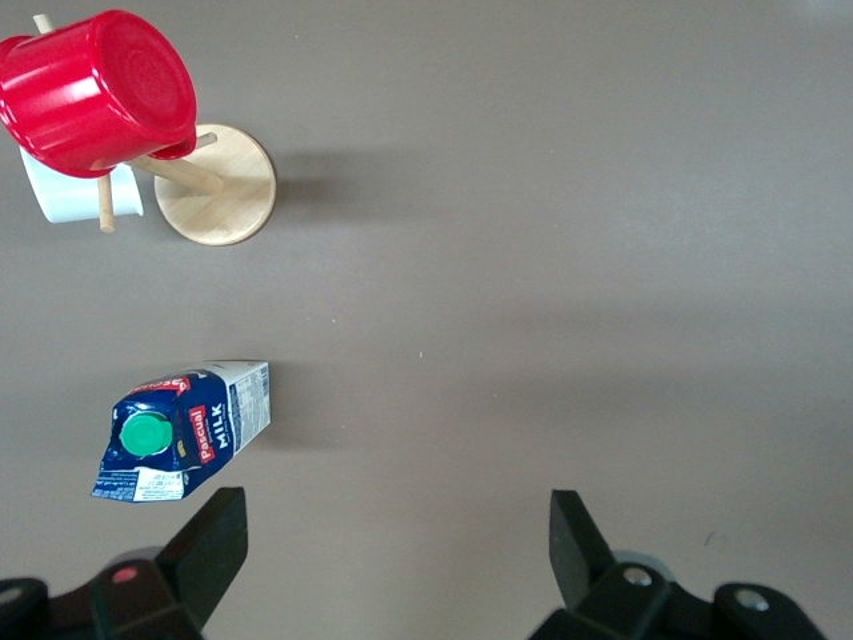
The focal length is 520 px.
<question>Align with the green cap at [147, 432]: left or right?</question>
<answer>Left.</answer>
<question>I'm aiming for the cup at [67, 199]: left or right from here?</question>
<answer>Left.</answer>
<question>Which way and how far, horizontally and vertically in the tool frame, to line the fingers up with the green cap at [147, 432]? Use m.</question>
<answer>Left 0.200 m; down 0.036 m.</answer>
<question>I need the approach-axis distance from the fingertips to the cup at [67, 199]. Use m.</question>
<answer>0.244 m.</answer>
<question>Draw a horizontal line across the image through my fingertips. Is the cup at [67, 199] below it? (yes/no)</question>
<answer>No.</answer>
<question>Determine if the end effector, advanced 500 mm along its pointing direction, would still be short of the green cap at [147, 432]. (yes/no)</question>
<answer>No.</answer>
